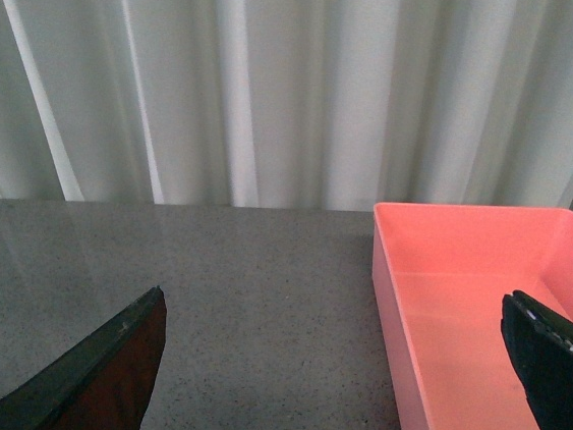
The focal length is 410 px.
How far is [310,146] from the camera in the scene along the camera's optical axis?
0.672m

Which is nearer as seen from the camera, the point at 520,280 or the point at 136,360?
the point at 136,360

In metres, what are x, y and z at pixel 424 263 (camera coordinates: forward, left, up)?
(0.533, -0.183, -0.064)

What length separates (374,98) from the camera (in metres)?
0.586

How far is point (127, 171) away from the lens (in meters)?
0.729

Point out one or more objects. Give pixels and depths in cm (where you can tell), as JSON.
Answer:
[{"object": "desktop", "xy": [253, 308], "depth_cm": 48.9}, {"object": "bin", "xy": [476, 317]}]

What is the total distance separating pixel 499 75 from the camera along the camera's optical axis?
554 millimetres

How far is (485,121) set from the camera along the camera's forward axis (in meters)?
0.587

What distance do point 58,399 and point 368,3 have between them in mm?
564

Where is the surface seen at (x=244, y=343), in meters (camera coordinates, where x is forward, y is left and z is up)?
(0.443, 0.045, -0.140)

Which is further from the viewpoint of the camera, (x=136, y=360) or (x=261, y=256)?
(x=261, y=256)

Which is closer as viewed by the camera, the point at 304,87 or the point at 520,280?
the point at 520,280

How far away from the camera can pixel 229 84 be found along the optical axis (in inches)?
23.53

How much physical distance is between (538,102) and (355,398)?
0.512m

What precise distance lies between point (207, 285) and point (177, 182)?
0.242m

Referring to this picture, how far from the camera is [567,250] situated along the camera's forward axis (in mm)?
490

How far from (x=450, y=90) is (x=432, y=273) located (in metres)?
0.270

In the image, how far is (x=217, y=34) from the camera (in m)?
0.583
